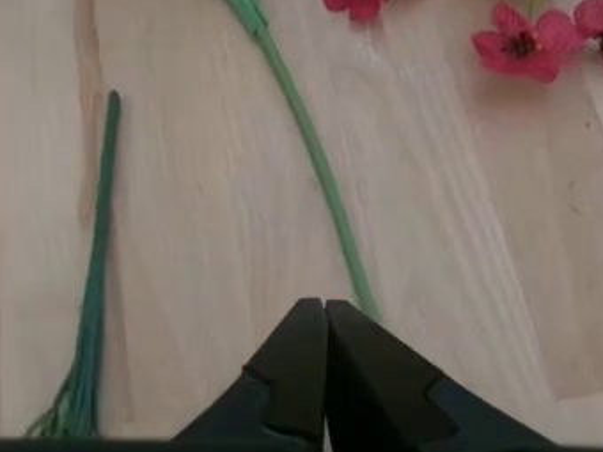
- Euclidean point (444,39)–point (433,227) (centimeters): 7.9
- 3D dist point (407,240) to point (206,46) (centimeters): 11.4
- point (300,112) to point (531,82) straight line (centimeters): 9.0
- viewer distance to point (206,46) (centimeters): 23.6
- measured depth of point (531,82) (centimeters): 22.5
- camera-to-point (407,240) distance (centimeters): 20.9
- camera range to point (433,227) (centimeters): 21.0
